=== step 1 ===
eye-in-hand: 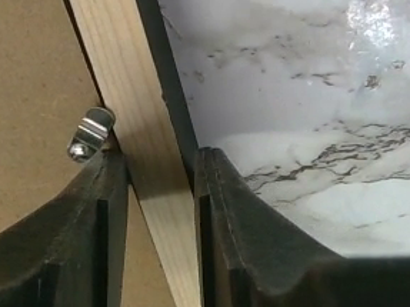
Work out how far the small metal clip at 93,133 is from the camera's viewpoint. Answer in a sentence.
Relative to the camera, the small metal clip at 93,133 sits at a depth of 14.8 centimeters.
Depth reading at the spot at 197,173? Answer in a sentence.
Seen from the camera, the spot at 197,173 lies at a depth of 13.8 centimeters.
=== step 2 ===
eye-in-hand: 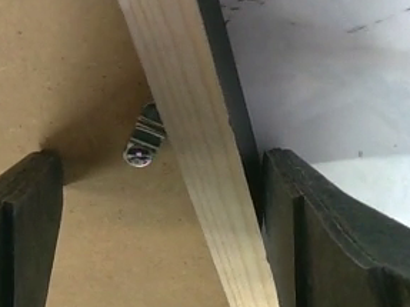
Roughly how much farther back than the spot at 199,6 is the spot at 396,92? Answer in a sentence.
The extra depth of the spot at 396,92 over the spot at 199,6 is 2.1 centimeters.
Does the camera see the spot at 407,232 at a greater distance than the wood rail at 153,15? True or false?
false
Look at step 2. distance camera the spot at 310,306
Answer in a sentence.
The spot at 310,306 lies at roughly 10.7 centimeters from the camera.
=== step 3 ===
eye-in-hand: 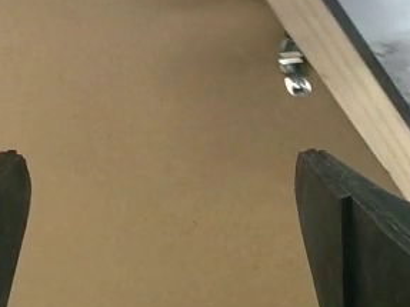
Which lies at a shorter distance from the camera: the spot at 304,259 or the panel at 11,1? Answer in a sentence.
In this photo, of the spot at 304,259 and the panel at 11,1, the one closer to the camera is the panel at 11,1.
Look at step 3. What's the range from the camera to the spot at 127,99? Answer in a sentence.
As far as I can tell, the spot at 127,99 is 21.6 centimeters from the camera.
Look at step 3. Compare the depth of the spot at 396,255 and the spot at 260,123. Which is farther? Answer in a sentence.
Measured from the camera, the farther of the spot at 396,255 and the spot at 260,123 is the spot at 260,123.
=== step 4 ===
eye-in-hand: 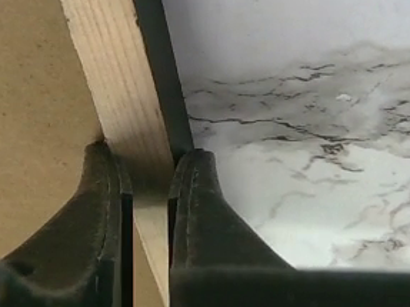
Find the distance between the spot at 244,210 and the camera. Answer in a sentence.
Along the camera's viewing axis, the spot at 244,210 is 17.7 centimeters out.
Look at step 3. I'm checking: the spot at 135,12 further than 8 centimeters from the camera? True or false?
true
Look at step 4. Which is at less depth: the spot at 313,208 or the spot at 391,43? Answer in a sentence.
Between the spot at 313,208 and the spot at 391,43, the one more in the foreground is the spot at 391,43.
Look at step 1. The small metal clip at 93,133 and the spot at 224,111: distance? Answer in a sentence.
The actual distance between the small metal clip at 93,133 and the spot at 224,111 is close to 3.7 centimeters.
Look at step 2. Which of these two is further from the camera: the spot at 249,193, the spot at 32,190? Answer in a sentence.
Measured from the camera, the farther of the spot at 249,193 and the spot at 32,190 is the spot at 249,193.
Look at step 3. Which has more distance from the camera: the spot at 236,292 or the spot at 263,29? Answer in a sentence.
Measured from the camera, the farther of the spot at 263,29 and the spot at 236,292 is the spot at 236,292.
